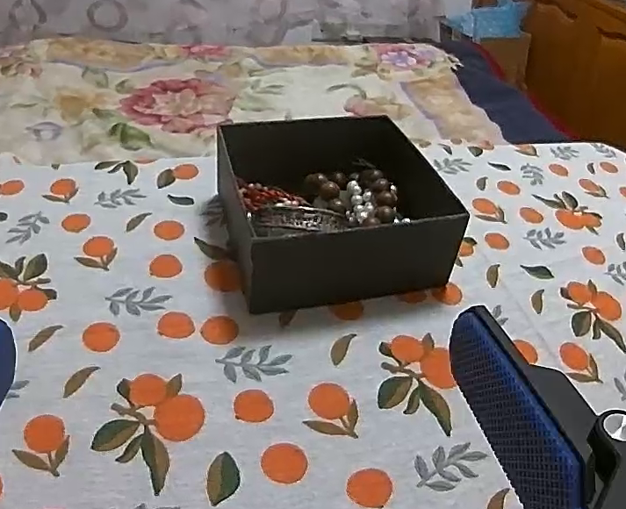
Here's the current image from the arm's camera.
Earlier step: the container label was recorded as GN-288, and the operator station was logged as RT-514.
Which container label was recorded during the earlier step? GN-288
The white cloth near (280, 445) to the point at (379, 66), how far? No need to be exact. 1308 mm.
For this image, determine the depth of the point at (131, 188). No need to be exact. 387 mm.
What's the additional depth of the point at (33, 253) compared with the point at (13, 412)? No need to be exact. 89 mm.
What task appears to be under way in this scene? Possibly picking up or placing jewellery
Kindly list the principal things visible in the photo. Black box, beaded strands, metallic band, fruit-print cloth, floral fabric, wooden furniture, gripper jaws
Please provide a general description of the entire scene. An open black box holding beaded strands and a metallic band rests on a white cloth printed with orange fruit and leaves. Behind it lies a cream floral fabric, with a wooden piece of furniture at the upper right. Parts of a blue and black gripper are visible at the left and right edges.
